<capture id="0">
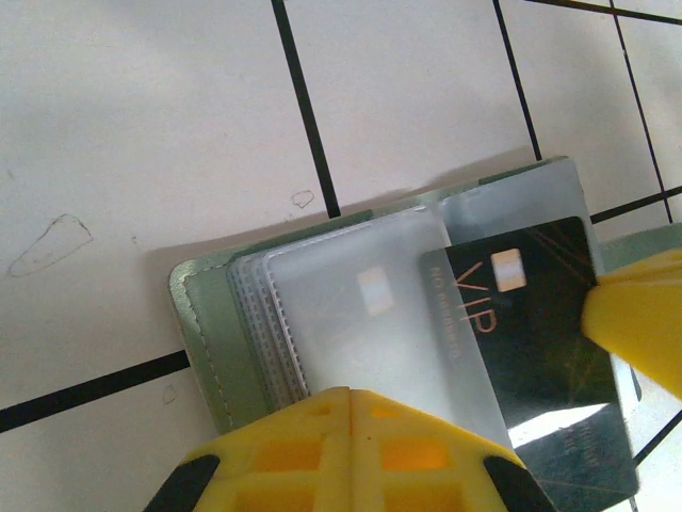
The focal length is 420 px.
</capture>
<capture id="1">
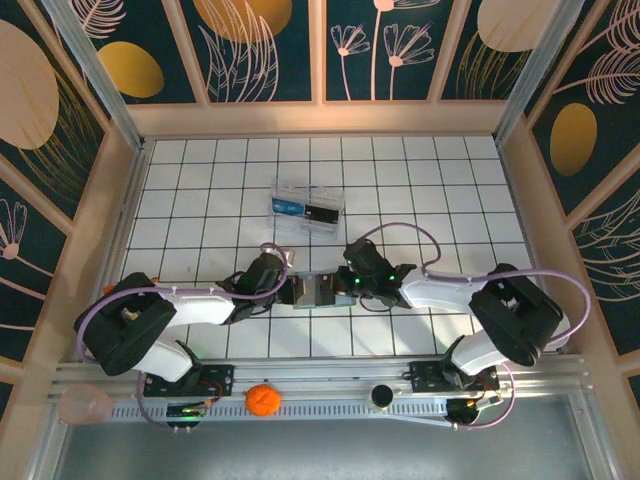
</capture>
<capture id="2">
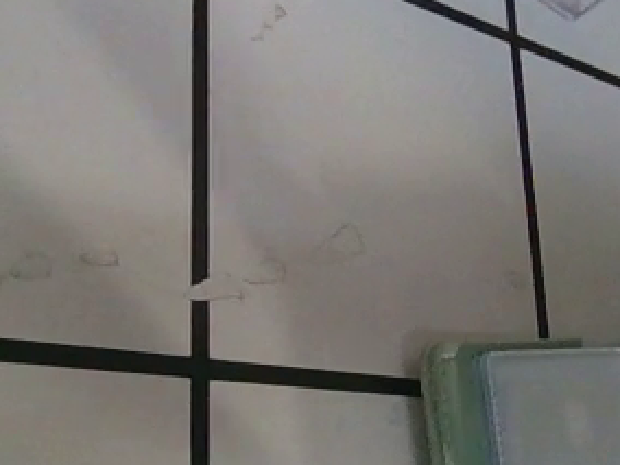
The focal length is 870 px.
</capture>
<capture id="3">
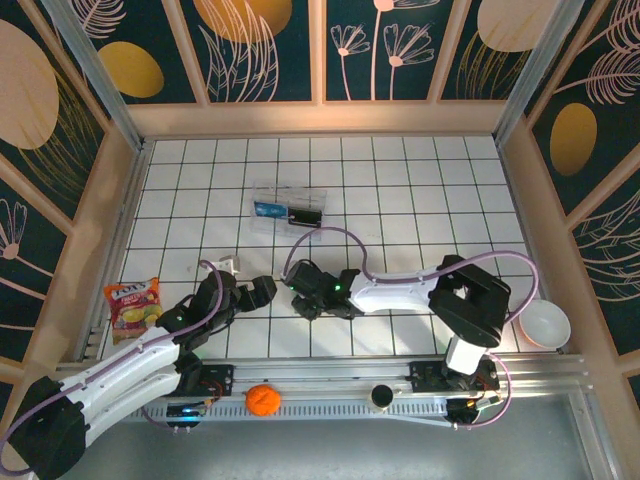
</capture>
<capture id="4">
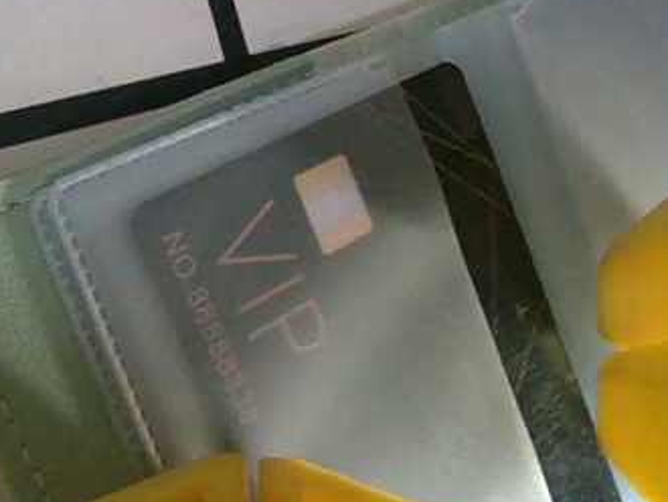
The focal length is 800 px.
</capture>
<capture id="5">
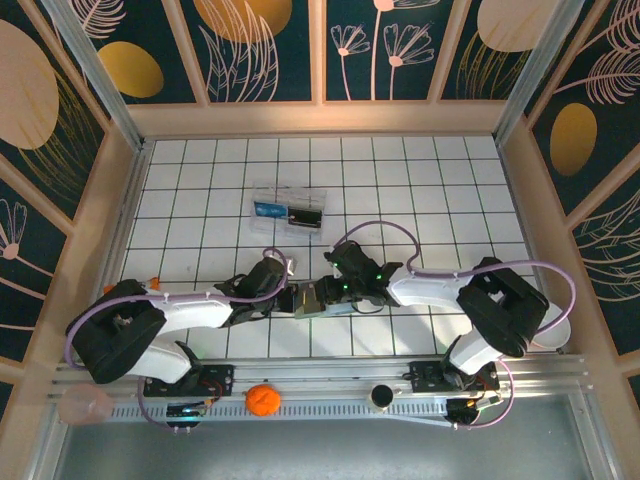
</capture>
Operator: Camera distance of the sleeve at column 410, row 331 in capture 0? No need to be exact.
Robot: Looking through the camera, the sleeve at column 410, row 331 in capture 0 is about 0.11 metres away.
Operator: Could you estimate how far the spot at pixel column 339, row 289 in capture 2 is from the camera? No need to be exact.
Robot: The range from the camera to the spot at pixel column 339, row 289 in capture 2 is 0.19 metres.
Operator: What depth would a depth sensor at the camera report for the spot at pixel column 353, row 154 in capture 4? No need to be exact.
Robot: The distance from the camera to the spot at pixel column 353, row 154 in capture 4 is 0.10 metres.
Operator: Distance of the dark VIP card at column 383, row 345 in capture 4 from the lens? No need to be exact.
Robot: The estimated depth of the dark VIP card at column 383, row 345 in capture 4 from the camera is 0.11 metres.
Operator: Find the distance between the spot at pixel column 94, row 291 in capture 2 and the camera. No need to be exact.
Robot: Seen from the camera, the spot at pixel column 94, row 291 in capture 2 lies at a depth of 0.15 metres.
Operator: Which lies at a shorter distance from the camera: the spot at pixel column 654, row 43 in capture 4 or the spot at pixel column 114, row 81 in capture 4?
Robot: Comparing the spot at pixel column 654, row 43 in capture 4 and the spot at pixel column 114, row 81 in capture 4, the smaller distance from the camera belongs to the spot at pixel column 114, row 81 in capture 4.
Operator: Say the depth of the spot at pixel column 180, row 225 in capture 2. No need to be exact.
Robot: From where the picture was taken, the spot at pixel column 180, row 225 in capture 2 is about 0.17 metres away.
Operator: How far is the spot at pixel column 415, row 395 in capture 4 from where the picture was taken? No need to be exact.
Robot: The depth of the spot at pixel column 415, row 395 in capture 4 is 0.11 metres.
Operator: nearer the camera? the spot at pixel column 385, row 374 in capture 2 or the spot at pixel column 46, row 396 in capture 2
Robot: In the depth comparison of the spot at pixel column 385, row 374 in capture 2 and the spot at pixel column 46, row 396 in capture 2, the closer one is the spot at pixel column 46, row 396 in capture 2.
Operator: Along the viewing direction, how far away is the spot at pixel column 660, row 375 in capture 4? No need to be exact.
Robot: As far as I can tell, the spot at pixel column 660, row 375 in capture 4 is 0.09 metres from the camera.
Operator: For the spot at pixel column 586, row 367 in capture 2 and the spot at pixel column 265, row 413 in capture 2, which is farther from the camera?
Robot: Of the spot at pixel column 586, row 367 in capture 2 and the spot at pixel column 265, row 413 in capture 2, the one sitting further away is the spot at pixel column 586, row 367 in capture 2.
